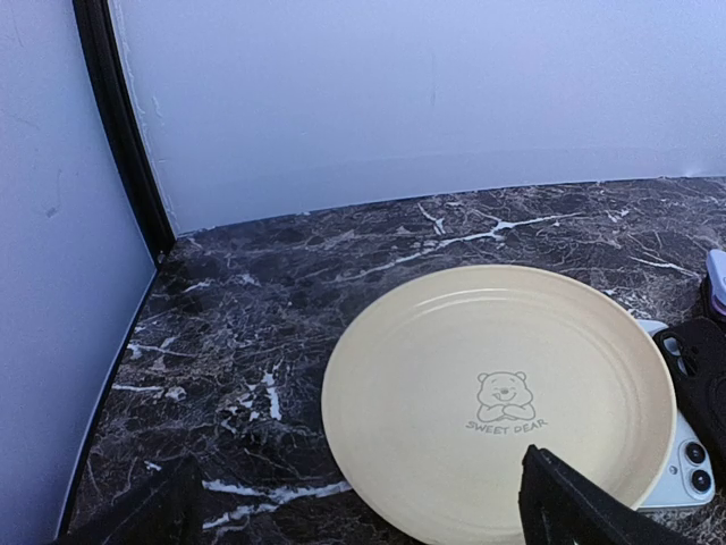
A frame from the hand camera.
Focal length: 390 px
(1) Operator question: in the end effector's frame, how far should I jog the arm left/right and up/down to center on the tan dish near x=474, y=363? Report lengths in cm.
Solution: Move 7.1 centimeters right and 5.6 centimeters down.
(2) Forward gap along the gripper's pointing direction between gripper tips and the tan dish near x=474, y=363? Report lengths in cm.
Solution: 12.4 centimeters along the approach axis.
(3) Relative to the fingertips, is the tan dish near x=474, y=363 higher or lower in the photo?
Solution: The tan dish near x=474, y=363 is higher in the photo.
